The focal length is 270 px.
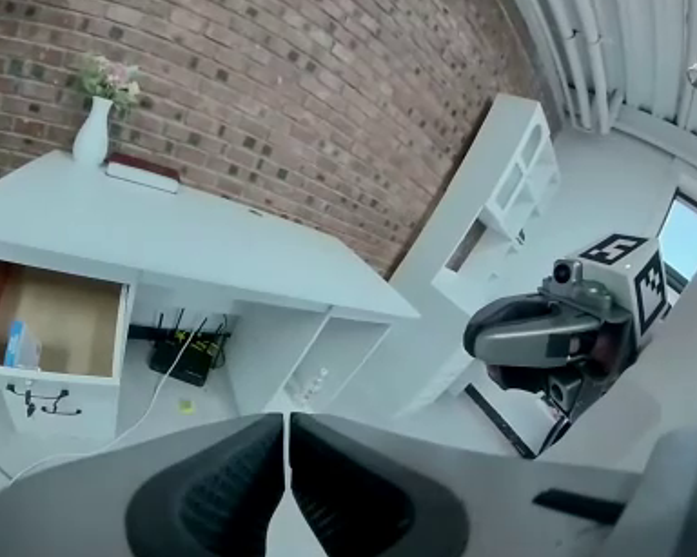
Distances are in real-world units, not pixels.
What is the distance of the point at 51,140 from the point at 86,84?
272 mm

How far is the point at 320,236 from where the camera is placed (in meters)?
1.353

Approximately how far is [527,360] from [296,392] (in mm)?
1287

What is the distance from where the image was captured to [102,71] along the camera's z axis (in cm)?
48.8

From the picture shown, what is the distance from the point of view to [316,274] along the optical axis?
34.86 inches

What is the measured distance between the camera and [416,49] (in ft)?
3.960

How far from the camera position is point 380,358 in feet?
6.134

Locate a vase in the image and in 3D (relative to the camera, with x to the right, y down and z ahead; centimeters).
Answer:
(91, 131), at (-76.3, -47.4, 55.6)

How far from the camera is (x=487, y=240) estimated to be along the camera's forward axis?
7.971 ft

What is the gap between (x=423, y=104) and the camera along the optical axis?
142.4 centimetres

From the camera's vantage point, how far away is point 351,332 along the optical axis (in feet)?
3.912

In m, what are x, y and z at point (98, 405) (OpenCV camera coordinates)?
(-0.730, 0.392, 0.564)

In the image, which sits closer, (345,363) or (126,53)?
(126,53)

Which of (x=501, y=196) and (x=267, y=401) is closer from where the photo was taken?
(x=267, y=401)

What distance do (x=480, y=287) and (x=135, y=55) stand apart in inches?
106.36

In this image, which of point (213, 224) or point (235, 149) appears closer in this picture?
point (213, 224)

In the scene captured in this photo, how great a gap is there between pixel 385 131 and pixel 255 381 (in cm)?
139.3

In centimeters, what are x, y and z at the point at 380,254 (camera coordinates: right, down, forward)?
(21.8, -16.1, 189.6)
